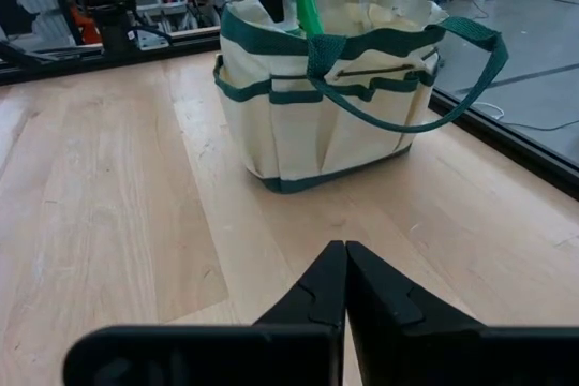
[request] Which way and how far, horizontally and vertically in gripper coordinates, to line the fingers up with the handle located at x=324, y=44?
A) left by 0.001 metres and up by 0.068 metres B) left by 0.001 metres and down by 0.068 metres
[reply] A
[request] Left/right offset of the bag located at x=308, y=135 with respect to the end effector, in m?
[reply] left by 0.011 metres
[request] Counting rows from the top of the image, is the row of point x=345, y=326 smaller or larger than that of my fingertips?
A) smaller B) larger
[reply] B
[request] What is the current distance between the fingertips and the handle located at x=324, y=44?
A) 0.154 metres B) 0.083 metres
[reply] A
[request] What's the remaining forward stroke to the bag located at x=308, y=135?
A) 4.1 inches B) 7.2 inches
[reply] B
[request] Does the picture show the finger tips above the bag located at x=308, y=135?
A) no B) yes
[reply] A
